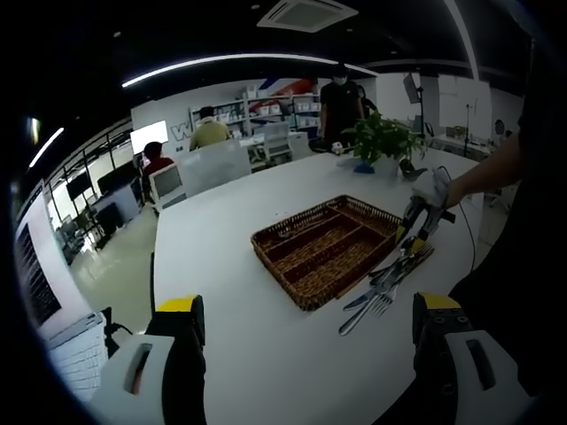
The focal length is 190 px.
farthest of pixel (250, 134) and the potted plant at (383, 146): pixel (250, 134)
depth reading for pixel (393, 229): 0.49 meters
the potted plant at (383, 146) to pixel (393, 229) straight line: 0.46 meters
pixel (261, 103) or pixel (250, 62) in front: pixel (250, 62)
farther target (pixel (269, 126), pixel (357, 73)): pixel (357, 73)
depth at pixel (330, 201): 0.61 meters
